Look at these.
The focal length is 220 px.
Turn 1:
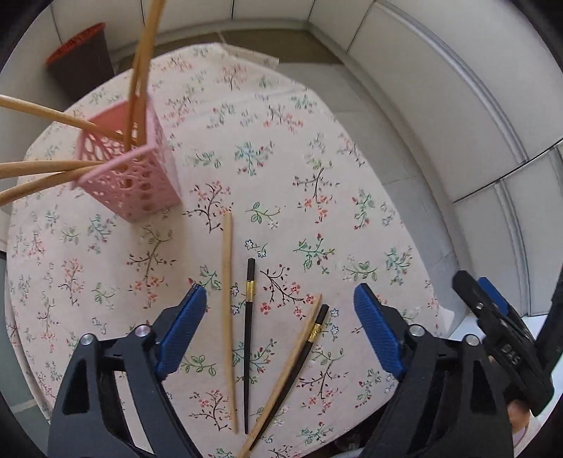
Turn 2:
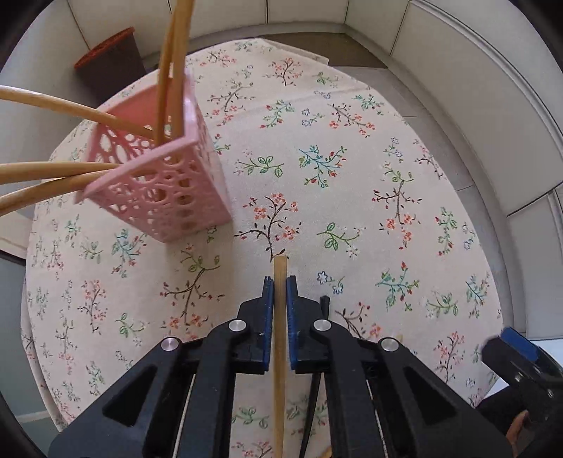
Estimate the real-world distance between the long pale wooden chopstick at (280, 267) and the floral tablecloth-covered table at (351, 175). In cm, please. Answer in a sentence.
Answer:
In the real scene, the long pale wooden chopstick at (280, 267) and the floral tablecloth-covered table at (351, 175) are separated by 11.6 cm, point to point.
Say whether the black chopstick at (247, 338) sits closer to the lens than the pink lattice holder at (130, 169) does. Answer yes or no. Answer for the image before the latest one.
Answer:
no
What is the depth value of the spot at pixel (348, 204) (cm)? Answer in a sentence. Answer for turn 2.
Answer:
The distance between the lens and the spot at pixel (348, 204) is 18.0 cm.
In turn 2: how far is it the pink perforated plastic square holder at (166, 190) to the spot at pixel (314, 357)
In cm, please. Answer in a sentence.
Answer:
The actual distance between the pink perforated plastic square holder at (166, 190) and the spot at pixel (314, 357) is close to 10.7 cm.
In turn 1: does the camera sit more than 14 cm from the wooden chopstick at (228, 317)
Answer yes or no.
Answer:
yes
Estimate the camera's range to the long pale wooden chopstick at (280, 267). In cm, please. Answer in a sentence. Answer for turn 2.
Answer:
The distance between the lens and the long pale wooden chopstick at (280, 267) is 12.4 cm.
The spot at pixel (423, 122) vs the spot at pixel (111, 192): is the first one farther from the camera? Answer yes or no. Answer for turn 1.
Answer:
yes
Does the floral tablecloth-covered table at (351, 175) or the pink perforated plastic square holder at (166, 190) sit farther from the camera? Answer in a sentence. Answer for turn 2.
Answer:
Of the floral tablecloth-covered table at (351, 175) and the pink perforated plastic square holder at (166, 190), the camera is farther from the floral tablecloth-covered table.
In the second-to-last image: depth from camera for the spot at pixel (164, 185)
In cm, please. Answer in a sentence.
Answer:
The distance from the camera to the spot at pixel (164, 185) is 16.6 cm.
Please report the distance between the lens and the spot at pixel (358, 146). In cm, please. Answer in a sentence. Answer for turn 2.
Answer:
The spot at pixel (358, 146) has a depth from the camera of 20.0 cm.
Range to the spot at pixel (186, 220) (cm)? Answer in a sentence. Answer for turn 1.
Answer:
The distance from the camera to the spot at pixel (186, 220) is 20.7 cm.
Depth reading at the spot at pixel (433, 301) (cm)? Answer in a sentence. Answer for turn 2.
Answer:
The camera sees the spot at pixel (433, 301) at a depth of 15.3 cm.
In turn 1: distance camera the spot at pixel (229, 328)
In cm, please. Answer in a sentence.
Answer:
The spot at pixel (229, 328) has a depth from the camera of 18.5 cm.
